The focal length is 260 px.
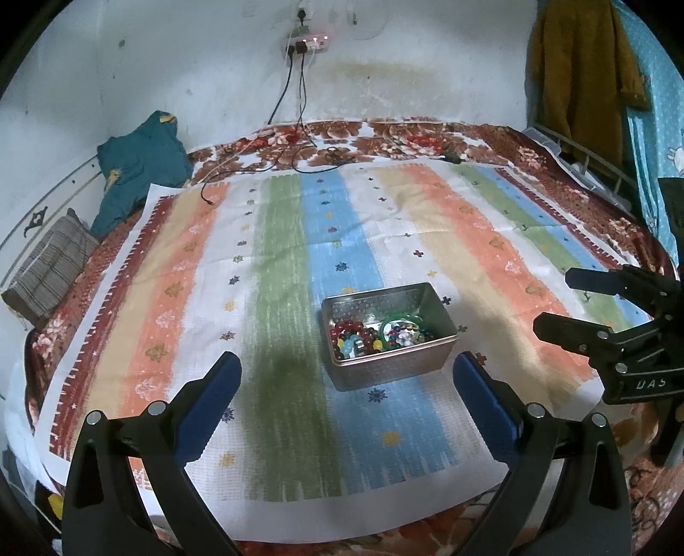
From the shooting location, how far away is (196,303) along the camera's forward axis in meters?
0.383

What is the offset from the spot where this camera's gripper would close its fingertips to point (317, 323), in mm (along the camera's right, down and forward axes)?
(-40, 23, 228)

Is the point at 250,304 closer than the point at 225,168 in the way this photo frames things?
Yes

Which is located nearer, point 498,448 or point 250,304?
point 498,448

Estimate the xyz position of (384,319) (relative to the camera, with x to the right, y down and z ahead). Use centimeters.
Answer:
(5.1, 5.0, 35.6)

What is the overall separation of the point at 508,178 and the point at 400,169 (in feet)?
1.367

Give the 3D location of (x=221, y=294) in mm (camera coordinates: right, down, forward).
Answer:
(-205, 21, 396)

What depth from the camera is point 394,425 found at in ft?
0.815

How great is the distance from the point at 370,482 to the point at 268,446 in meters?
0.112

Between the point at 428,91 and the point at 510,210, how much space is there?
0.715 meters

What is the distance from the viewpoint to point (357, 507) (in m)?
0.176

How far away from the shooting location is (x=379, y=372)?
272mm

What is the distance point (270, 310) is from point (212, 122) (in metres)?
0.971

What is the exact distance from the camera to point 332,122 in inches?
36.77

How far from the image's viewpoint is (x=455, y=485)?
0.603 ft

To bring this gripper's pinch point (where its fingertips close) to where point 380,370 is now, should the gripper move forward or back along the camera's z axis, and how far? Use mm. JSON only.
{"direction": "forward", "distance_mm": 139}

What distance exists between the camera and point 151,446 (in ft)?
0.160

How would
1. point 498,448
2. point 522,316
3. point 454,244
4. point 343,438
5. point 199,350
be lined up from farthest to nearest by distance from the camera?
point 454,244 > point 522,316 > point 199,350 > point 343,438 > point 498,448

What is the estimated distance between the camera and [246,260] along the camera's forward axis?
1.501 feet

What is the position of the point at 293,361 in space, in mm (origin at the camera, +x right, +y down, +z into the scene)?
(-66, 98, 313)

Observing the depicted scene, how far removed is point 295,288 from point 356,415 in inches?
8.62

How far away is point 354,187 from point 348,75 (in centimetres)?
61.3

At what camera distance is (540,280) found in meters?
0.406

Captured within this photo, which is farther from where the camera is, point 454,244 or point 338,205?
point 338,205

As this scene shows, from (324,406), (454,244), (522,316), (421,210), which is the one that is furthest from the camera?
(421,210)

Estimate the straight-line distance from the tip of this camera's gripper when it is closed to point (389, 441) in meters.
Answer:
0.171

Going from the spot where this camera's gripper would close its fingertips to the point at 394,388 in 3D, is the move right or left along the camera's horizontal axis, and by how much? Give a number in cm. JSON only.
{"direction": "right", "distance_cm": 5.6}
